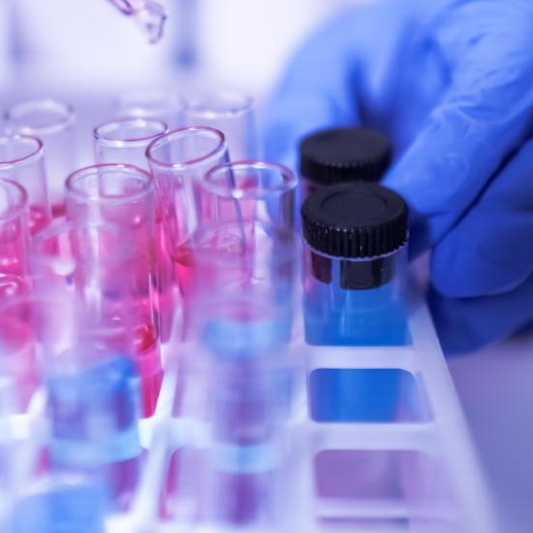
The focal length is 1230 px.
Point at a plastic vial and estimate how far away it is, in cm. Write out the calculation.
Pixel: (355, 266)
Edges: (353, 184), (355, 344)
Size in the image = √((355 - 353)² + (344 - 184)²) = 160 px
True size ≈ 2.8 cm
Depth = focal length × true size / size in the image = 1230 × 2.8 / 160 = 21.5 cm
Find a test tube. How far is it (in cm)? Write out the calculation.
Pixel: (136, 249)
Edges: (105, 164), (151, 415)
Size in the image = √((151 - 105)² + (415 - 164)²) = 255 px
True size ≈ 4.2 cm
Depth = focal length × true size / size in the image = 1230 × 4.2 / 255 = 20.3 cm
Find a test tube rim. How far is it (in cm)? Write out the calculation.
Pixel: (254, 190)
Edges: (204, 181), (297, 178)
Size in the image = √((297 - 204)² + (181 - 178)²) = 93 px
True size ≈ 1.6 cm
Depth = focal length × true size / size in the image = 1230 × 1.6 / 93 = 21.2 cm
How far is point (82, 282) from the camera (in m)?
0.199
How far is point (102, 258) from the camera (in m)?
0.197
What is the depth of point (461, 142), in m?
0.238
